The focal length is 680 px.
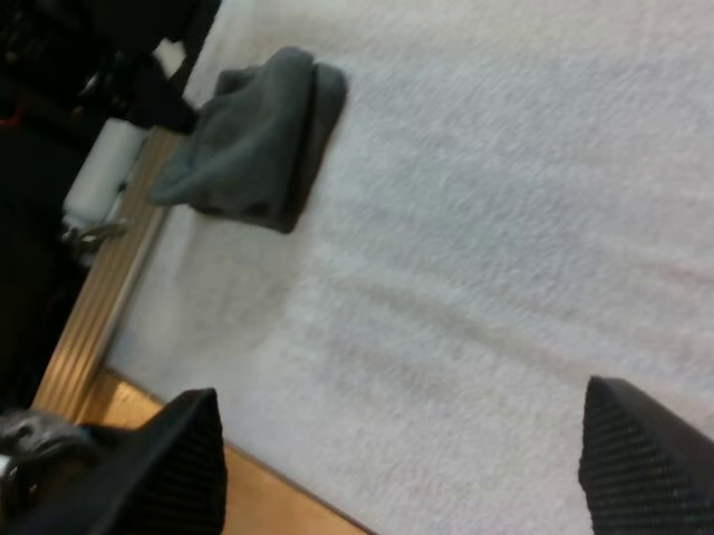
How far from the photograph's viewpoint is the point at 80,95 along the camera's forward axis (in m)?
0.490

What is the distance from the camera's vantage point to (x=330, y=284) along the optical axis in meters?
0.531

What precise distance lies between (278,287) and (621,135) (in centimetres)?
29.0

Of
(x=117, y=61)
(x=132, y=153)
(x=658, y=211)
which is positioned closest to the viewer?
(x=658, y=211)

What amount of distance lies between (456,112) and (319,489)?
292mm

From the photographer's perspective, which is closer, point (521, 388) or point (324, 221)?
point (521, 388)

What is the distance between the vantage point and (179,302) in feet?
2.116

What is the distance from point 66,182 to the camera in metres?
1.307

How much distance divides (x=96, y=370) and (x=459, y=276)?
16.60 inches

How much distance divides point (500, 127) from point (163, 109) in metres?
0.258

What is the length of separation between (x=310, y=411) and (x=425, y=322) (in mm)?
113

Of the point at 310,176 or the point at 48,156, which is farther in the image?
the point at 48,156

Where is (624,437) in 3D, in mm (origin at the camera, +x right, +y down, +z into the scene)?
(37, 23, 98)

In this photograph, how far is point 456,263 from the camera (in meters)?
0.465

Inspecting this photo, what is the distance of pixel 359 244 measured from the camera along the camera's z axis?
526 mm

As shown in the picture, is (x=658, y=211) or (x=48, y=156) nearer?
(x=658, y=211)

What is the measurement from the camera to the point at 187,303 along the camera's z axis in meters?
0.636

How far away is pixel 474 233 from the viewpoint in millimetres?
464

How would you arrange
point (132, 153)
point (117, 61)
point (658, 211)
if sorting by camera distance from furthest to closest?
point (132, 153), point (117, 61), point (658, 211)

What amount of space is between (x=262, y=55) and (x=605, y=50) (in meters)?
0.371

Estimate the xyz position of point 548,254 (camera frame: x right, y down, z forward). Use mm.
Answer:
(114, -15, 425)

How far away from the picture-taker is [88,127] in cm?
133.9

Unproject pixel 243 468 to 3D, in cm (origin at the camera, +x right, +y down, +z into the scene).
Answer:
(-9.3, 14.6, 52.3)
